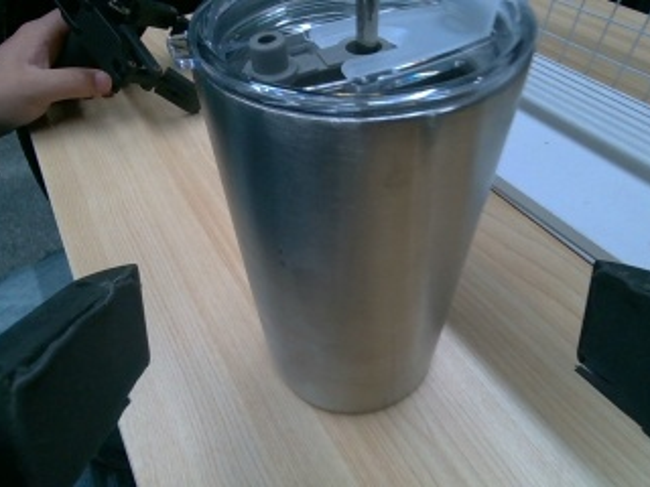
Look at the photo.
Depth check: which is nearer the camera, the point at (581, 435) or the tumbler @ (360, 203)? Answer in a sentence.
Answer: Of the two, the point at (581, 435) and the tumbler @ (360, 203), the one nearest the camera is the tumbler @ (360, 203).
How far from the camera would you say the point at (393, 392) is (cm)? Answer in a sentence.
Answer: From the viewpoint of this photo, the point at (393, 392) is 20.1 cm away.
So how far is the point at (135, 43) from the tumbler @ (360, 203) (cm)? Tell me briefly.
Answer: Straight-line distance, the point at (135, 43) to the tumbler @ (360, 203): 29.7 cm.
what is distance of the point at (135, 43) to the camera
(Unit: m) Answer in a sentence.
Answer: In camera coordinates, the point at (135, 43) has a depth of 0.330 m.
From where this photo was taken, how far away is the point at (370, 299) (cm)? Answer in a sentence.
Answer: Along the camera's viewing axis, the point at (370, 299) is 14.8 cm out.
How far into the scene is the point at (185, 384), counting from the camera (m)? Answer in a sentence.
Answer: From the lens, the point at (185, 384) is about 0.221 m away.
